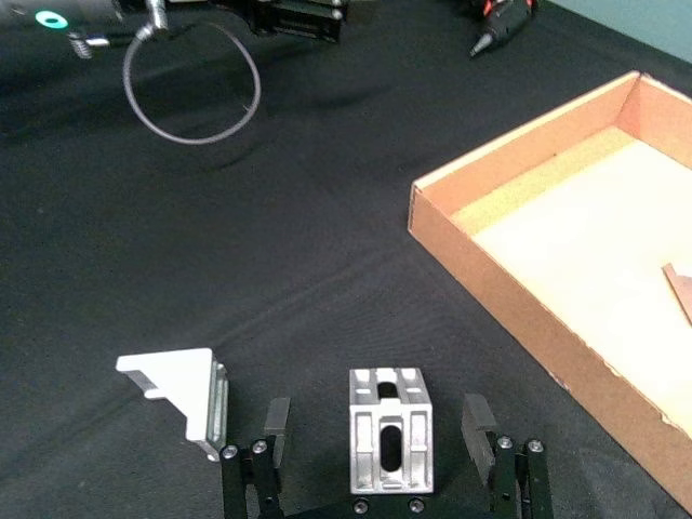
A straight line from point column 119, row 226 to the angle iron @ column 389, row 443 would be 0.214 m long.
Taking depth into account, point column 360, row 58 and point column 25, row 252 are 0.307 m apart.
From the viewpoint of this photo, the angle iron @ column 389, row 443 is 0.180 m away.
The depth at point column 25, row 252 is 0.262 m.
